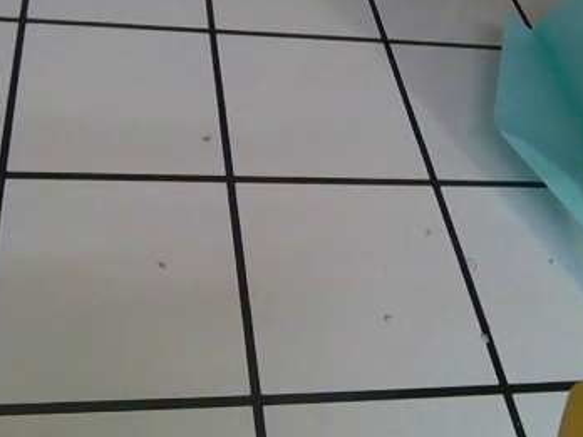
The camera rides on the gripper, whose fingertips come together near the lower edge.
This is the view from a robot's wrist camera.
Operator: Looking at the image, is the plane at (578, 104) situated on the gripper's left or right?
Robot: Right
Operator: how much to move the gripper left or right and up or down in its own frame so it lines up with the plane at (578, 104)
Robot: 18.2 cm right / 4.7 cm down
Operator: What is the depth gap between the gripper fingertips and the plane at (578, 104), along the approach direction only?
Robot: 25.5 cm
